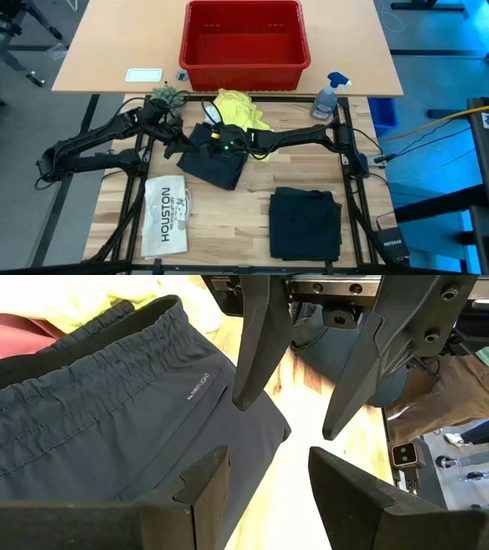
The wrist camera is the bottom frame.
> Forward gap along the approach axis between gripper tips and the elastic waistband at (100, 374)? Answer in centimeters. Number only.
10.0
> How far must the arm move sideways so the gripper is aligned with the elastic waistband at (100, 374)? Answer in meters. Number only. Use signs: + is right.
-0.128
